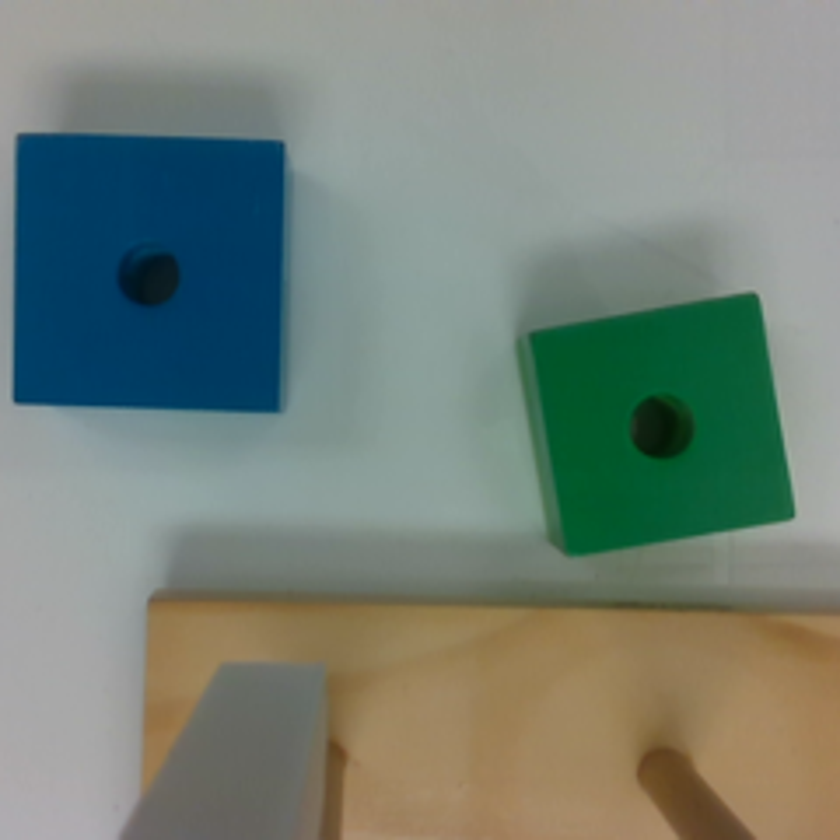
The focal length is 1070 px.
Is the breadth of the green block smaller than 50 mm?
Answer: No.
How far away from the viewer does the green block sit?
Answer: About 295 mm.
